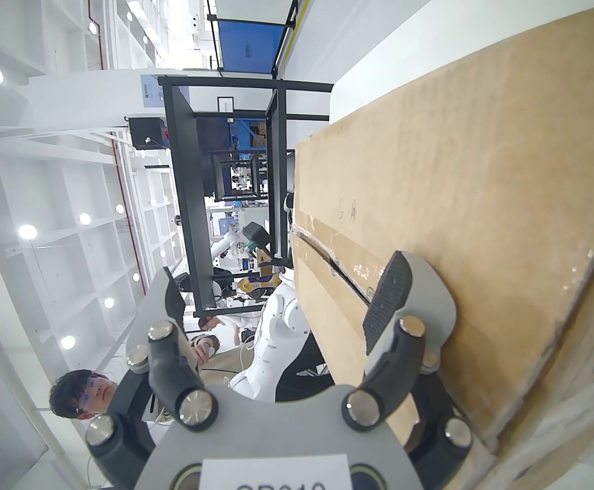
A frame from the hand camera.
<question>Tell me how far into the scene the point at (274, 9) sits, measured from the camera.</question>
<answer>The point at (274, 9) sits about 2.522m away.</answer>
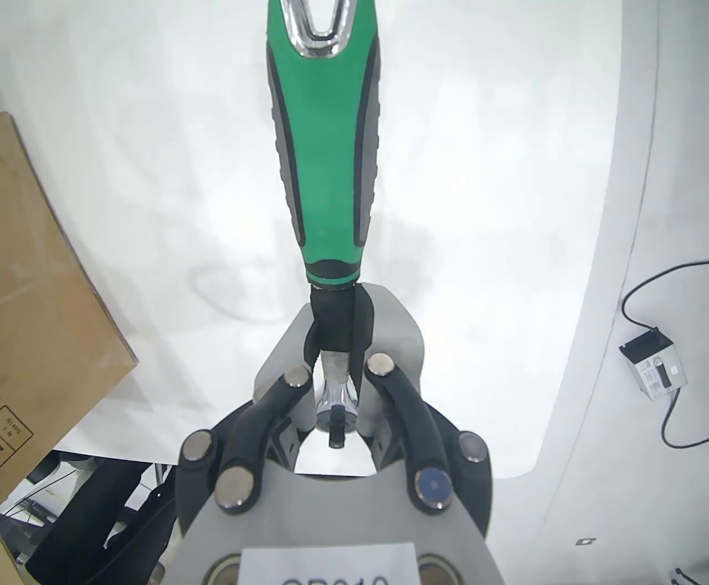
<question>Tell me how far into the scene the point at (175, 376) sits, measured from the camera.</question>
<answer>The point at (175, 376) sits about 0.280m away.</answer>
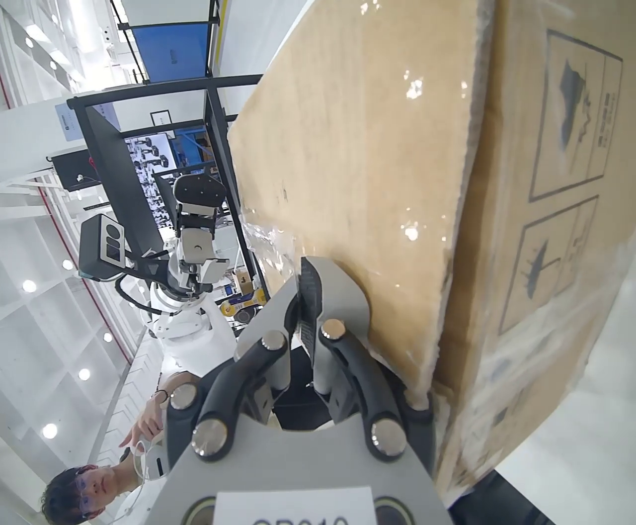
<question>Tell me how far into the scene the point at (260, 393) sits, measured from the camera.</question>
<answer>The point at (260, 393) sits about 0.076m away.</answer>
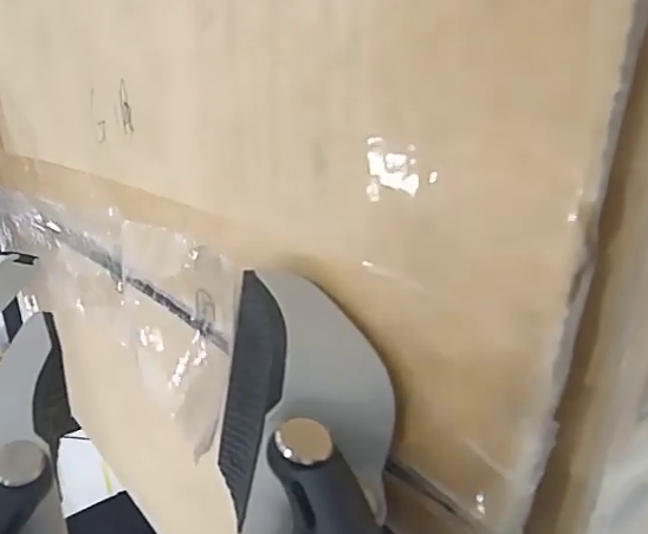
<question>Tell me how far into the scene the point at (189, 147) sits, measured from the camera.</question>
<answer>The point at (189, 147) sits about 0.126m away.</answer>
